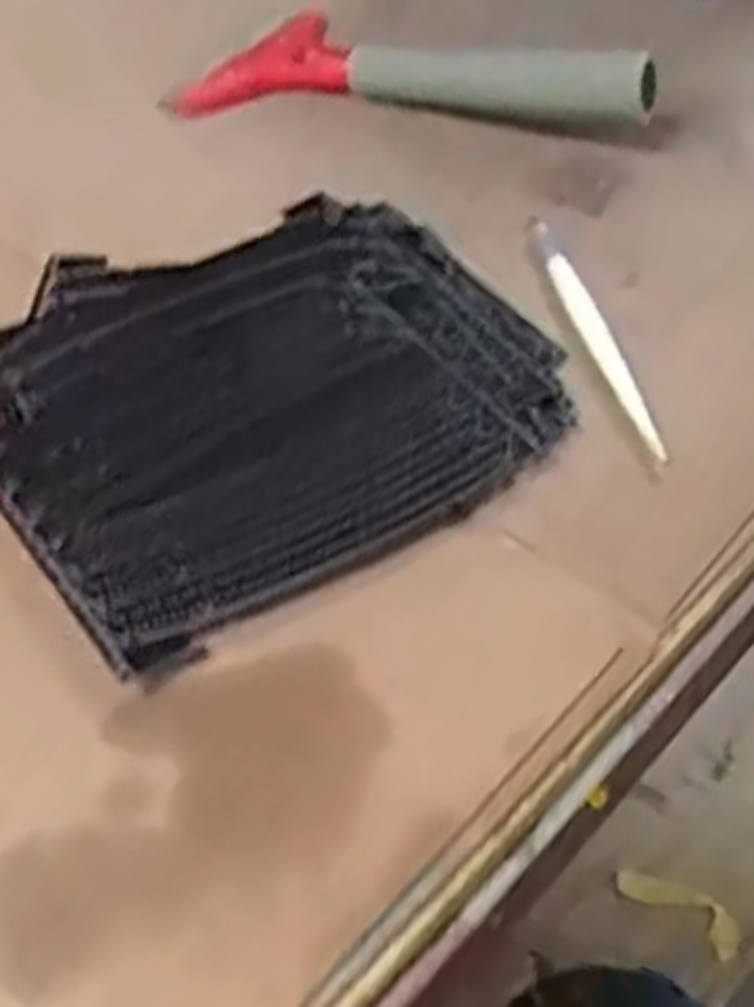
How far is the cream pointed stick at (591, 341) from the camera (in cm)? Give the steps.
Endpoints: (528, 222), (668, 459)
Actual span ≈ 10.5 cm
Span in pixels = √((668 - 528)² + (459 - 222)²) = 275 px
Focal length ≈ 1370 px
Distance = focal length × actual span / span in pixels = 1370 × 10.5 / 275 = 52.3 cm
